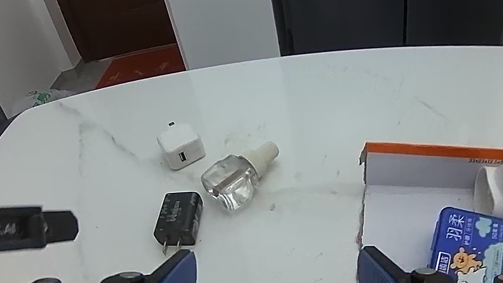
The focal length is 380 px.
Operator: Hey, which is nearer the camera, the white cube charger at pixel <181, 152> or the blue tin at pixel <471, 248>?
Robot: the blue tin
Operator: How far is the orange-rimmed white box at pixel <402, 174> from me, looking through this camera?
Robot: 12.4 inches
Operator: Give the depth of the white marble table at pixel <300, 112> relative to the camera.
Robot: 16.8 inches
